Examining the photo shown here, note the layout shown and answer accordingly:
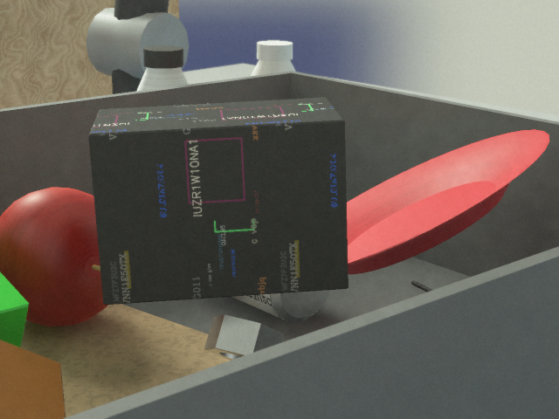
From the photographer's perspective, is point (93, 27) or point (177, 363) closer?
point (177, 363)

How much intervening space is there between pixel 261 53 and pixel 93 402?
45.4cm

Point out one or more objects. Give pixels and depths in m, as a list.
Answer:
- plate [435, 199]: 0.621 m

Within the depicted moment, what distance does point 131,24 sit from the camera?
1.000m

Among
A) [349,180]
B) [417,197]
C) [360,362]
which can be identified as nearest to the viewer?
[360,362]

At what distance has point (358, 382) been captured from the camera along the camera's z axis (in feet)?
1.164

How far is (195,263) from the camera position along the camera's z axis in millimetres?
493

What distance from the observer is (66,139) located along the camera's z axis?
71.5cm

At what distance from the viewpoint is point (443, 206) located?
1.954 ft

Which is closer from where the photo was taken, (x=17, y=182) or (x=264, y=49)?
(x=17, y=182)

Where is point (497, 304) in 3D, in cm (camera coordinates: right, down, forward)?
(8.1, 3.5, 39.9)

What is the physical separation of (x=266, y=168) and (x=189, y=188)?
0.036 metres

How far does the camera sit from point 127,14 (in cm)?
100.7

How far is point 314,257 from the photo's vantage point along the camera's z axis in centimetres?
49.7

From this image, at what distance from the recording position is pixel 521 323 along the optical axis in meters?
0.413

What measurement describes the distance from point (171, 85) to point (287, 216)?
0.332 metres

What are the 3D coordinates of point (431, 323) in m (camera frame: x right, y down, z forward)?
(0.053, 0.040, 0.374)

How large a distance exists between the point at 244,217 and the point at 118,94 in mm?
280
